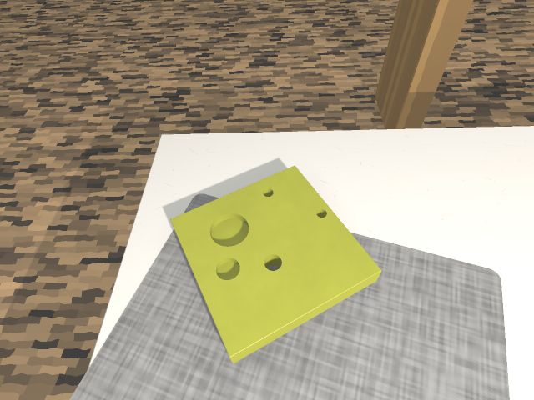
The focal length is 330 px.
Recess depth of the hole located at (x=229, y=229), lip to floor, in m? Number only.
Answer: 0.01
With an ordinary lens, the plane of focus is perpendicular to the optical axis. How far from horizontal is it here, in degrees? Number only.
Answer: 38
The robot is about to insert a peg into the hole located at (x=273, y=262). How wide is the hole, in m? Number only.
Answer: 0.02
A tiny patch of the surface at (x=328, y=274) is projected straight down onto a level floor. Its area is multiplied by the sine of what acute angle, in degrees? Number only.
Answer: 90
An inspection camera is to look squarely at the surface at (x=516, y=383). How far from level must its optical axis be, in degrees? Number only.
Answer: 90
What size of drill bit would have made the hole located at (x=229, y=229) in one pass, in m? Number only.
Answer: 0.05
